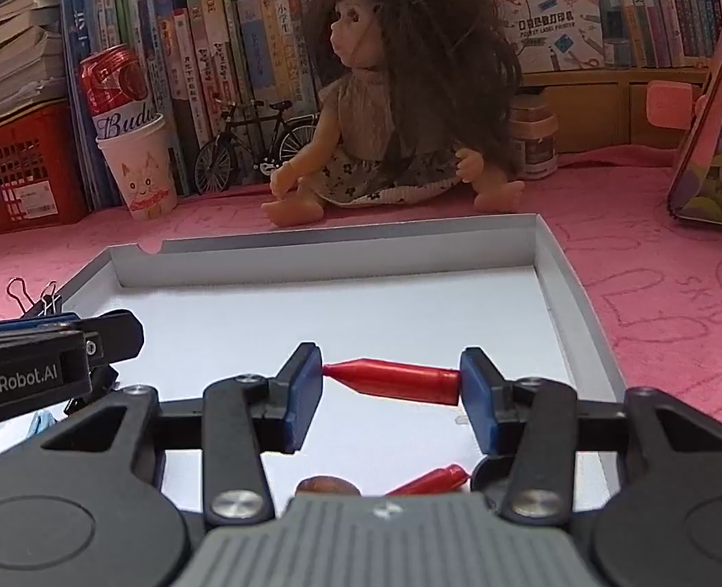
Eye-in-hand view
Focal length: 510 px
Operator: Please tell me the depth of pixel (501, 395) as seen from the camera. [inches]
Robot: Looks like 3.9 in.
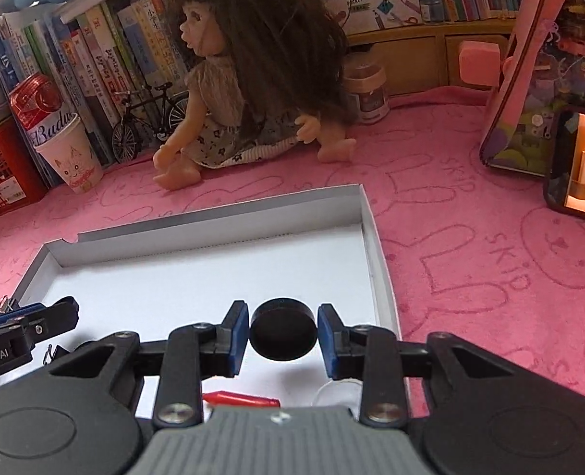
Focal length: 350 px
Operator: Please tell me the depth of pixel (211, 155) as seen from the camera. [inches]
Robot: Looks like 14.9 in.
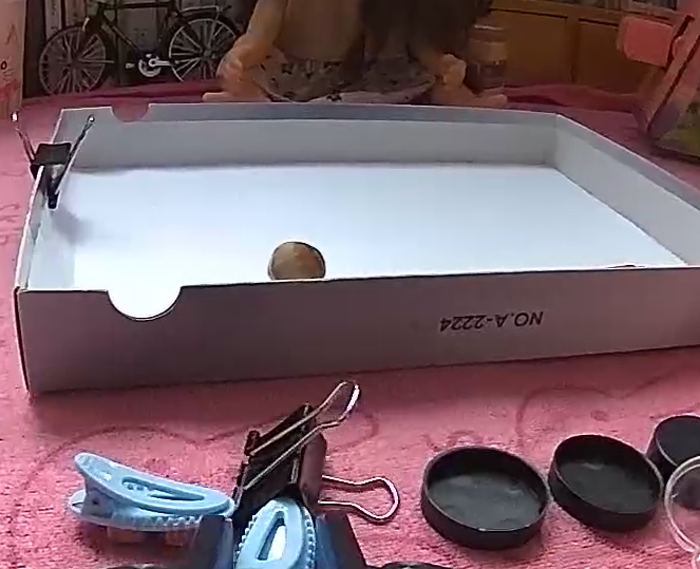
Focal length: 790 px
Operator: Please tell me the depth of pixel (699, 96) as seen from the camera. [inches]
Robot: Looks like 21.1 in.
